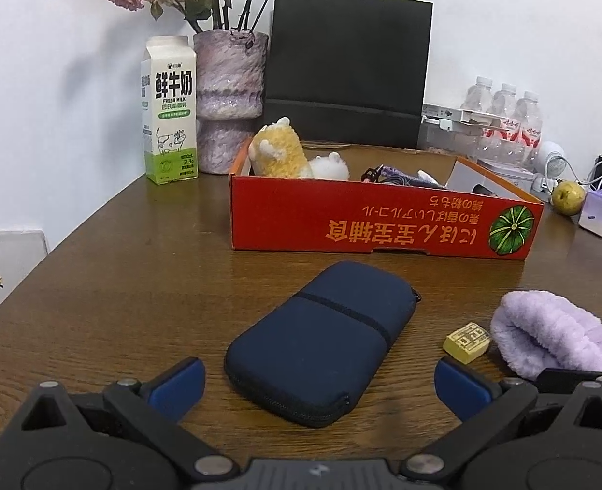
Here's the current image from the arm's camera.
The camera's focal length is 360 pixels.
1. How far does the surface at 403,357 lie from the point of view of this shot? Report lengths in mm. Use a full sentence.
The distance from the camera to the surface at 403,357 is 212 millimeters.
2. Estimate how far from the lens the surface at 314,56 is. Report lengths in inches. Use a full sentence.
Measured from the camera, the surface at 314,56 is 20.1 inches away.
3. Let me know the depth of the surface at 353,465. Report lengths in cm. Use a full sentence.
The surface at 353,465 appears at a camera distance of 5.7 centimeters.
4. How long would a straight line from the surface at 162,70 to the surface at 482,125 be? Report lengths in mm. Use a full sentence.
The segment joining the surface at 162,70 and the surface at 482,125 has a length of 501 millimeters.
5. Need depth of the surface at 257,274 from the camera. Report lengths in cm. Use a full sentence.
The distance from the camera to the surface at 257,274 is 29.8 centimeters.
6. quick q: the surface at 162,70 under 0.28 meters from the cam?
no
